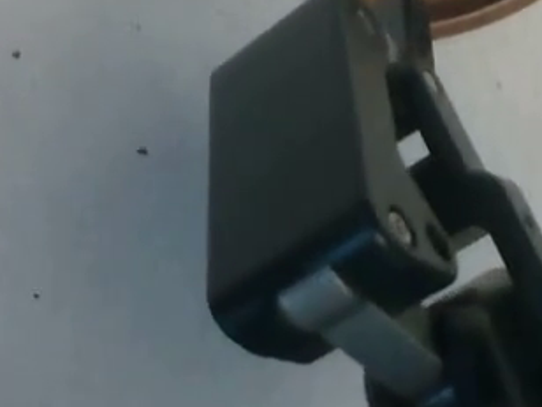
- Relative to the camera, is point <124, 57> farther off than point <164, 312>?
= no
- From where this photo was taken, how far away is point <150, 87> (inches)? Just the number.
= 12.2
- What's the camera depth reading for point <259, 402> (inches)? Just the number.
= 15.3
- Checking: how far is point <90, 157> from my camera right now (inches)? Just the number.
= 12.6
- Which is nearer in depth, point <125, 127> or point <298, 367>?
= point <125, 127>
